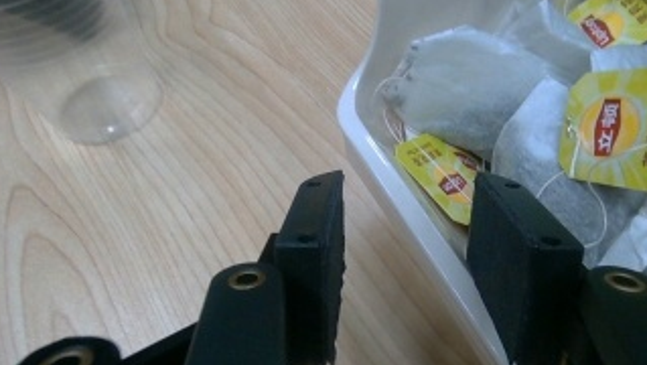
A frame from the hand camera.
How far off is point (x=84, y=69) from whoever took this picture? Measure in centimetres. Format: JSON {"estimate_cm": 18.0}
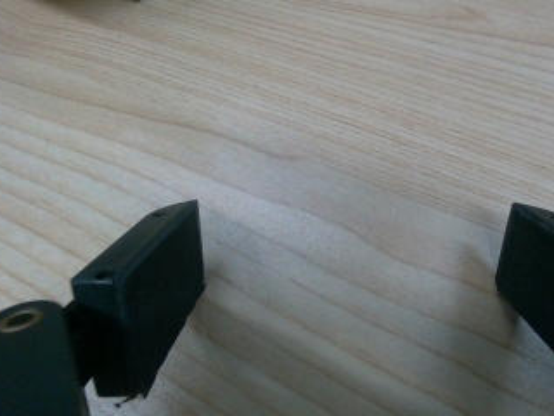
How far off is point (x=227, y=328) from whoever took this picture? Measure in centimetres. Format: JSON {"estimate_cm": 9.6}
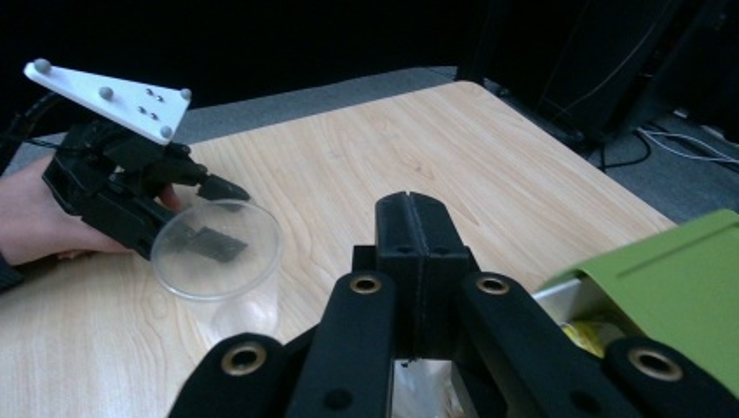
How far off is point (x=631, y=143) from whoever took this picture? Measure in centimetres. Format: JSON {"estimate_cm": 162.3}
